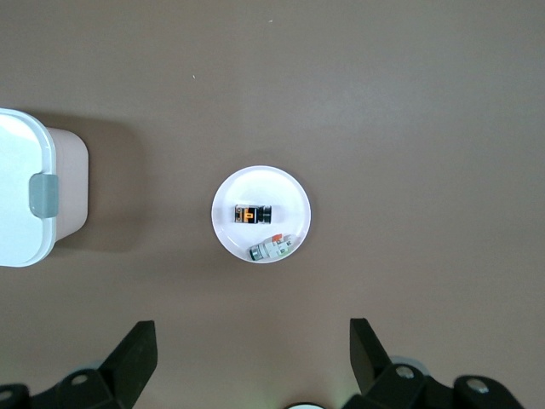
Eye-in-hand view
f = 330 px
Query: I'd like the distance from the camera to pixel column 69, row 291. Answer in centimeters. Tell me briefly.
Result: Its depth is about 67.4 centimetres.
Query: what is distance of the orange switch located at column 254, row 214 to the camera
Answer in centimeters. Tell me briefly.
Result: It's 59.7 centimetres away.
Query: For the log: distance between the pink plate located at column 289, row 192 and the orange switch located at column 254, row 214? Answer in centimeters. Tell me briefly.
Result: Close to 7.9 centimetres.
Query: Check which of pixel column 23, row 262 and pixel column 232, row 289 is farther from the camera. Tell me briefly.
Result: That's pixel column 232, row 289.
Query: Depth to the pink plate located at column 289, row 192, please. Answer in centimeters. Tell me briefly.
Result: Its depth is about 61.4 centimetres.
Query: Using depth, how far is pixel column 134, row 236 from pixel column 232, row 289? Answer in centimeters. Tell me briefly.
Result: Around 21.9 centimetres.
